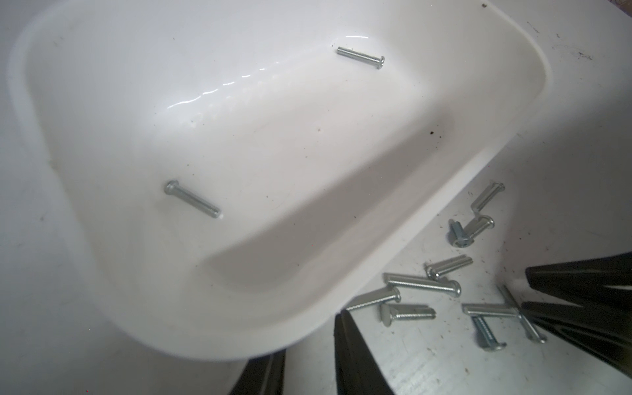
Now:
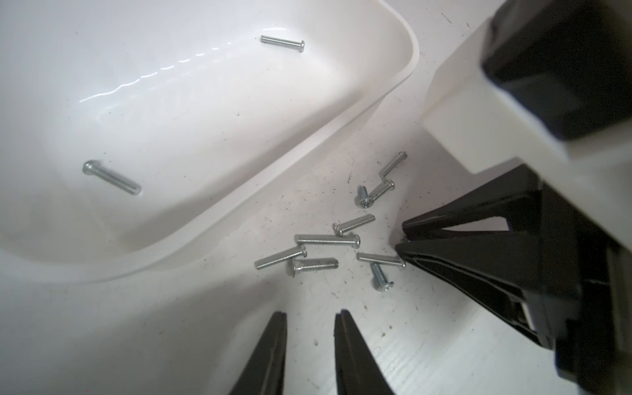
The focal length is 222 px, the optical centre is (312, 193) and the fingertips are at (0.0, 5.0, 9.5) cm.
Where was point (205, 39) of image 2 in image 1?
[285, 47]
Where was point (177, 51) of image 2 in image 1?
[259, 60]
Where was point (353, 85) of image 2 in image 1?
[438, 99]
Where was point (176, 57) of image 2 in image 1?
[255, 65]
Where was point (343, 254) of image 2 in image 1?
[437, 301]
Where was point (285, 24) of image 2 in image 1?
[366, 32]
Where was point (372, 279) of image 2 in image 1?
[473, 335]
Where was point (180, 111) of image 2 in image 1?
[260, 124]
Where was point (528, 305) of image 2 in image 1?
out of view
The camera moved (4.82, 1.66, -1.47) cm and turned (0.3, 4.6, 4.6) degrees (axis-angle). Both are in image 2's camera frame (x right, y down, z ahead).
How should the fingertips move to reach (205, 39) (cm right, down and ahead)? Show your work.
Same point in image 1: (285, 47)
Lens distortion: small
With the camera's turn undone = (285, 47) rotated by (-0.3, -4.6, -4.6) degrees = (255, 50)
Shift in x = 255 − 205 = 50 px
Pixels from centre = 255 − 312 = -57 px
Depth = (focal length × move right − pixels from centre × move ahead) ÷ shift = (222 × 4.82 − (-57) × (-1.47)) ÷ 50 = (1070.04 − 83.79) ÷ 50 = 986.25 ÷ 50 = 19.7 cm
Right of the camera ≈ -9.5 cm
Down from the camera ≈ -12.9 cm
Offset = (right, down, depth) − fingertips = (-9.5, -12.9, 19.7) − (0.0, 5.0, 9.5) = (-9.5, -17.9, 10.2) cm
Between the fingers? no
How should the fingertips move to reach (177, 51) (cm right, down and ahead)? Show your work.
Same point in image 1: (259, 60)
Lens distortion: small
With the camera's turn undone = (259, 60) rotated by (-0.3, -4.6, -4.6) degrees = (229, 64)
Shift in x = 229 − 177 = 52 px
Pixels from centre = 229 − 312 = -83 px
Depth = (focal length × move right − pixels from centre × move ahead) ÷ shift = (222 × 4.82 − (-83) × (-1.47)) ÷ 52 = (1070.04 − 122.01) ÷ 52 = 948.03 ÷ 52 = 18.2 cm
Right of the camera ≈ -11.1 cm
Down from the camera ≈ -11.0 cm
Offset = (right, down, depth) − fingertips = (-11.1, -11.0, 18.2) − (0.0, 5.0, 9.5) = (-11.1, -16.0, 8.7) cm
Between the fingers? no
